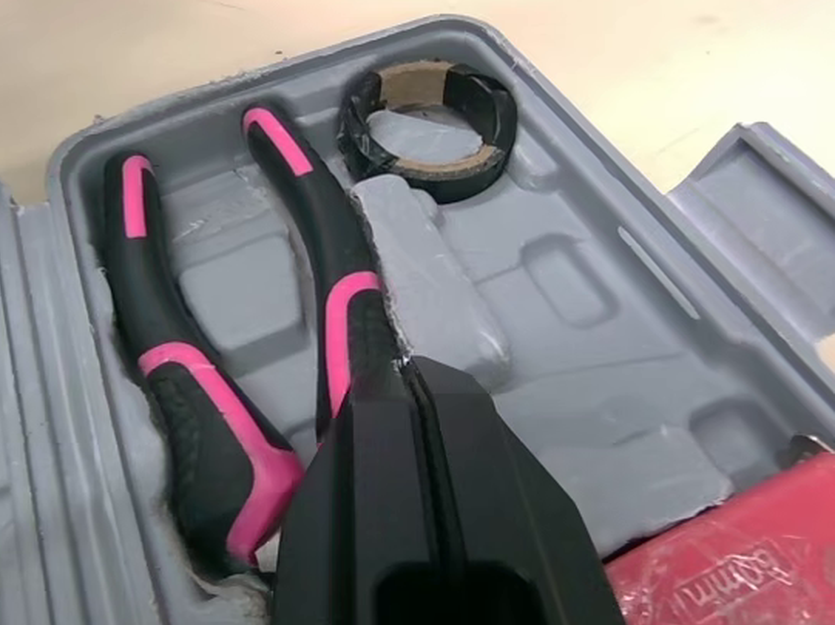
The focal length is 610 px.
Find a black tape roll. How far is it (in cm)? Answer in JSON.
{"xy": [476, 96], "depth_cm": 15.6}
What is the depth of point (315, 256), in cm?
13.1
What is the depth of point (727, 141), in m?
0.118
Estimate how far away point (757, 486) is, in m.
0.098
